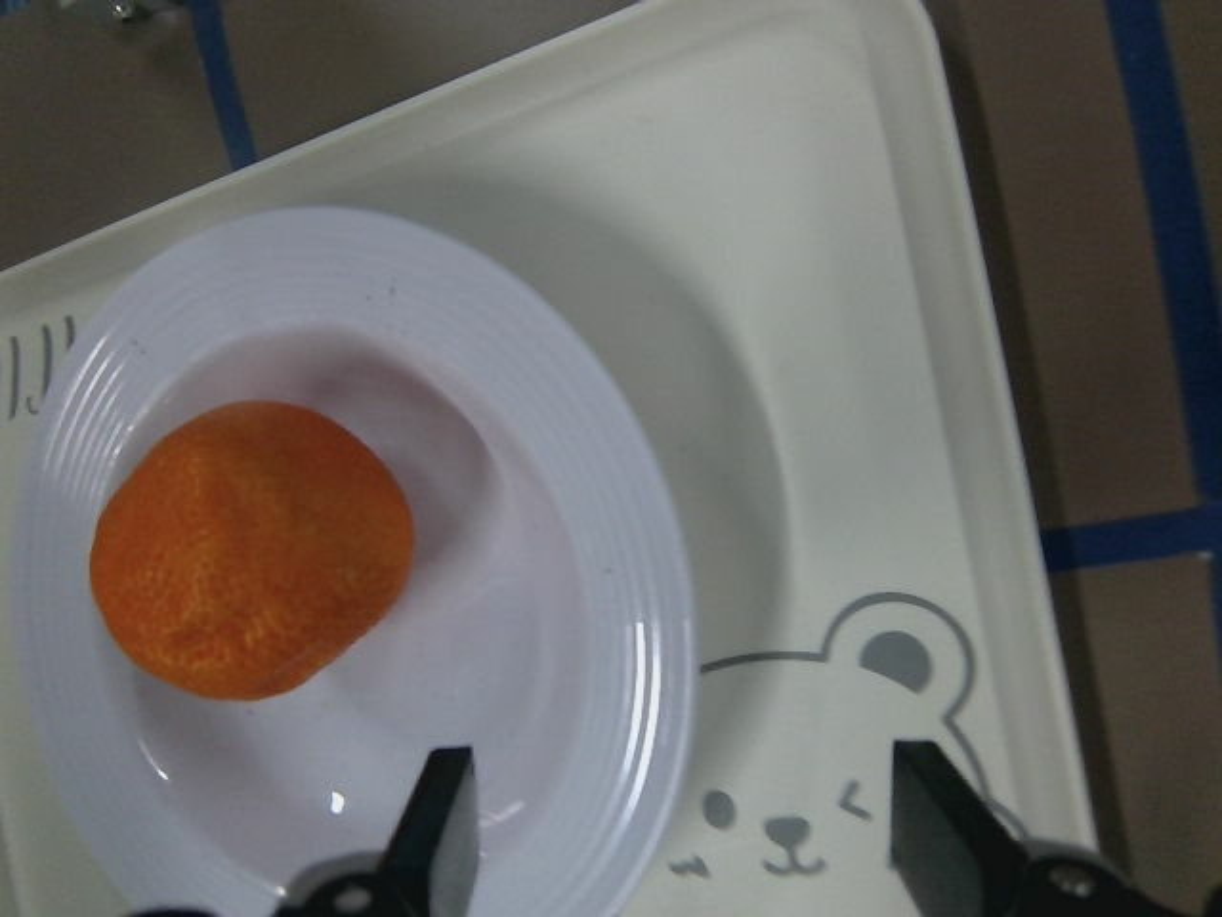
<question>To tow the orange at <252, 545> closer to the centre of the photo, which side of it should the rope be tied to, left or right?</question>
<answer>right</answer>
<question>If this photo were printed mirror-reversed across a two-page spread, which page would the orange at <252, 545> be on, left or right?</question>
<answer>right</answer>
